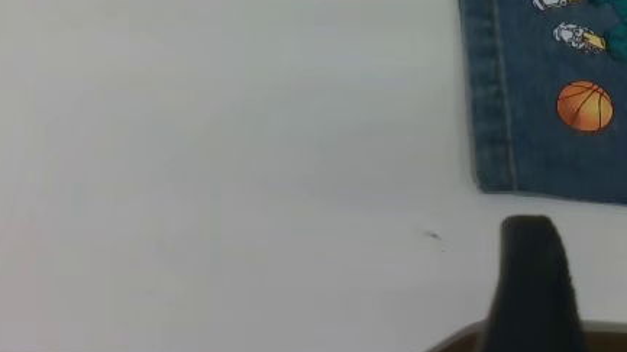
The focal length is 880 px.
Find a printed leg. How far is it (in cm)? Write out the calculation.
Position in the image: (582, 38)
Endpoints: (558, 27), (603, 50)
Apparent span = √((603 - 558)² + (50 - 27)²) = 51 px
Physical span ≈ 2.7 cm
Depth = focal length · physical span / apparent span = 880 · 2.7 / 51 = 46.6 cm
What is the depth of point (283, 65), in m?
0.487
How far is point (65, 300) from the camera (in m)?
0.432
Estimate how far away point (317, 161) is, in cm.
45.6
